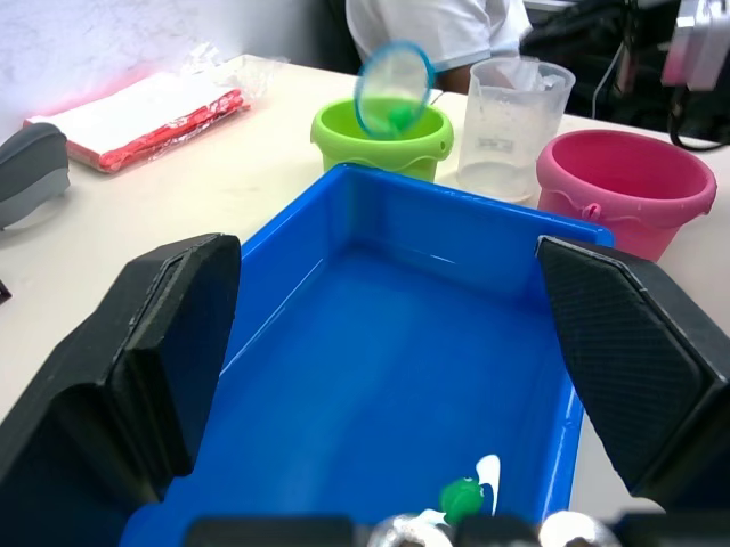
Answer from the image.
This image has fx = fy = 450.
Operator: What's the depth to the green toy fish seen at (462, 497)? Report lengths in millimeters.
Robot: About 200 millimeters
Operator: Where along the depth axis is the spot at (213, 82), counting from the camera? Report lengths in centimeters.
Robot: About 65.9 centimeters
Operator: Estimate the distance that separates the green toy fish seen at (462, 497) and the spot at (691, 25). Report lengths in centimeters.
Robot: About 28.9 centimeters
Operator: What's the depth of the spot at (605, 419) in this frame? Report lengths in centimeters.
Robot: About 7.5 centimeters
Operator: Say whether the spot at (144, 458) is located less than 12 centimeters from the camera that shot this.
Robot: Yes
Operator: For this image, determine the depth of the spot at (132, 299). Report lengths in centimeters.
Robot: About 6.4 centimeters
